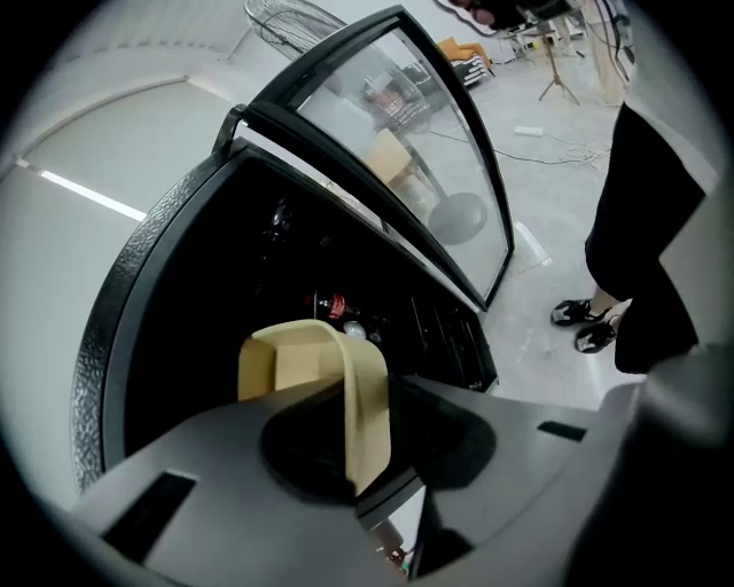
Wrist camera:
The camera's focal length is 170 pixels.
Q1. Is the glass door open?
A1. Yes, the glass door is standing open.

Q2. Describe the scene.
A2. A gripper holds a pale yellow, open container in front of a dark cabinet whose glass door is open. A bottle with a red label lies inside the cabinet. A person in black legwear stands to the right on a pale, shiny floor.

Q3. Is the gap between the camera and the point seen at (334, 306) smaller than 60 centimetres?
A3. yes

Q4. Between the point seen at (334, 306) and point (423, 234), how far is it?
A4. 24.2 centimetres

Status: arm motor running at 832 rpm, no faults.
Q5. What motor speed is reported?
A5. The reported motor speed is 832 rpm.

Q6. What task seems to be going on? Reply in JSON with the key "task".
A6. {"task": "moving a pale yellow container into or out of a dark glass-door cabinet"}

